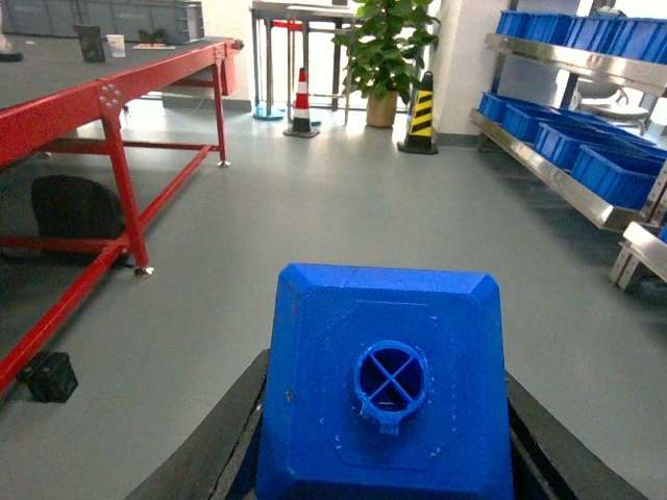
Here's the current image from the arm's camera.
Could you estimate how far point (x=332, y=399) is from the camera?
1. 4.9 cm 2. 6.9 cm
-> 2.
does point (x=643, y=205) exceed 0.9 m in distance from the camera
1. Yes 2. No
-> 1.
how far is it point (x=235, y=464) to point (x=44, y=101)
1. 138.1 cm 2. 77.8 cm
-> 1.
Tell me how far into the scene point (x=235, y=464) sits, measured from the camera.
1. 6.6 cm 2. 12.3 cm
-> 1.
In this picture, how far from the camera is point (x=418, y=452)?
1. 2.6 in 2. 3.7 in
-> 1.
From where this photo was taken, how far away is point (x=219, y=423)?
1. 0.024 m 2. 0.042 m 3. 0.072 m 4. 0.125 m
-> 3.
